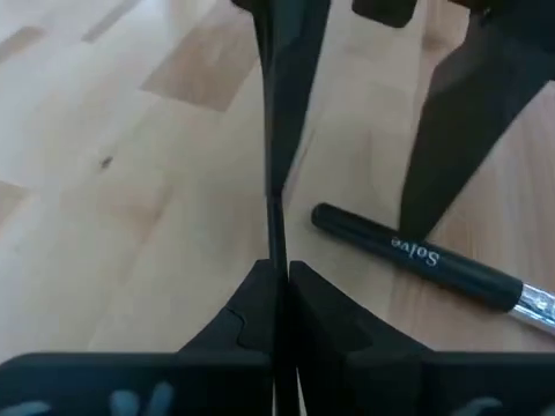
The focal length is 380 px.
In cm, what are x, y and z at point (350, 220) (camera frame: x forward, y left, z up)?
(13.9, -2.6, -0.4)

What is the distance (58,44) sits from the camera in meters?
0.199

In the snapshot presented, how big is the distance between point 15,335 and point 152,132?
9.6 centimetres

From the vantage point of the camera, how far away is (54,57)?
0.191 meters

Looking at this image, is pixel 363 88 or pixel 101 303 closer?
pixel 101 303

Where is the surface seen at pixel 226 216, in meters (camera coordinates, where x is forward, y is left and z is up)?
(0.141, 0.020, -0.003)

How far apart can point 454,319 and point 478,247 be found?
0.034 m

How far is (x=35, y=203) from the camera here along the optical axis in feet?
0.434

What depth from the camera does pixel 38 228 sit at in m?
0.127

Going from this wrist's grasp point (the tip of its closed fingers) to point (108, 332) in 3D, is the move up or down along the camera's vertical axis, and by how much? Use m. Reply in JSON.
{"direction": "down", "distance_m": 0.019}

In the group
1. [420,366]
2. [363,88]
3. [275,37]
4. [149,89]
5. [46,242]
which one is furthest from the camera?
[363,88]

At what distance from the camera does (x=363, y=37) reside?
240 millimetres

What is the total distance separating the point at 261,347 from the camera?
6.0 centimetres

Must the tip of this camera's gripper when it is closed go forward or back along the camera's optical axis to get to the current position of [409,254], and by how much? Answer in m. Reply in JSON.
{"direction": "forward", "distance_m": 0.024}

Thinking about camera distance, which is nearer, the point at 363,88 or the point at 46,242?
the point at 46,242

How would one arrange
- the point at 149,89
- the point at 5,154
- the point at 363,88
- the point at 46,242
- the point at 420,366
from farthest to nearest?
the point at 363,88
the point at 149,89
the point at 5,154
the point at 46,242
the point at 420,366

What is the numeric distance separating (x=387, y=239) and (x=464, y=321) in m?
0.035

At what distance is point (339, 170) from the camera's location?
16.5 centimetres

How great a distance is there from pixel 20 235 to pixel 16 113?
71 millimetres

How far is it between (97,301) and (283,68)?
9.0 centimetres

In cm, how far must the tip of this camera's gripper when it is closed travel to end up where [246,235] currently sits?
3.1

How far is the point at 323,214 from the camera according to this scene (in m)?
0.141

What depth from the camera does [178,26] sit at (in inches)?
8.81

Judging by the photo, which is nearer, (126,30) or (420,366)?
(420,366)

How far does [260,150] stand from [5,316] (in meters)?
0.112

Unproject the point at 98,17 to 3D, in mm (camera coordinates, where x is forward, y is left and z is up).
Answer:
(221, 110, 117)

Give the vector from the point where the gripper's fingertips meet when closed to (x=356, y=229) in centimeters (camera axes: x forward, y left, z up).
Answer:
(2.8, -2.7, 1.1)
